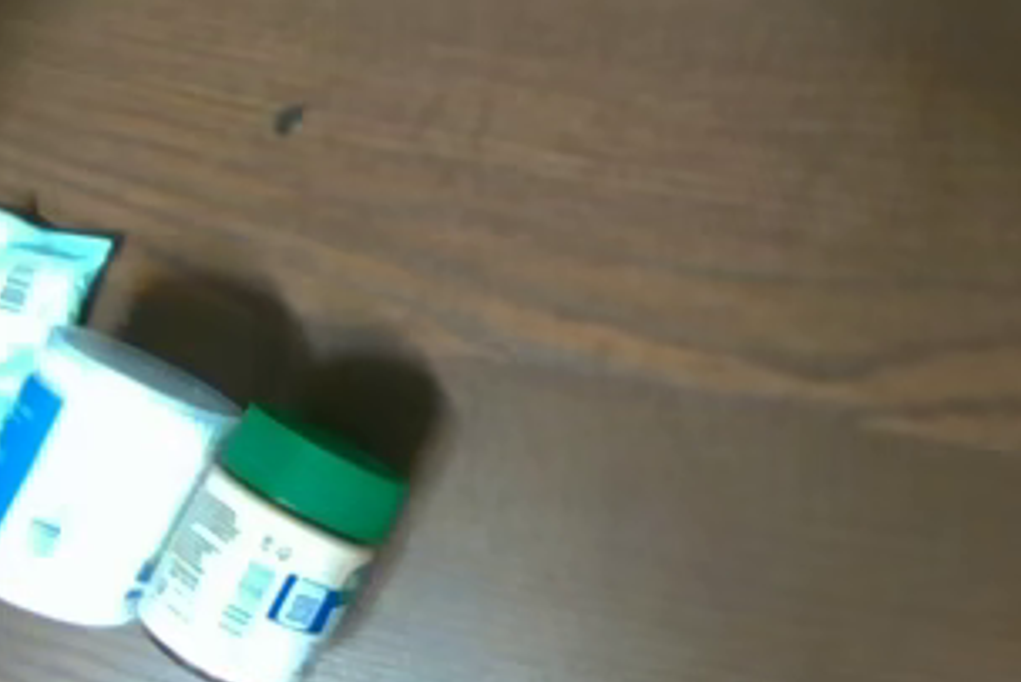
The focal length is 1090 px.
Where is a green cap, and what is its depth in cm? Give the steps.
Position in the image: (303, 468)
Edge pixels: (229, 433), (394, 516)
Span in the image = sqrt((394 - 229)**2 + (516 - 433)**2) = 185 px
True span ~ 6.5 cm
Distance from the camera = focal length * true span / span in the image = 1090 * 6.5 / 185 = 38.3 cm
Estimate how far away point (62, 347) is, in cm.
38.6
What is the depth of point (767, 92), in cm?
45.7
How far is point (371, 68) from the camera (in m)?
0.475
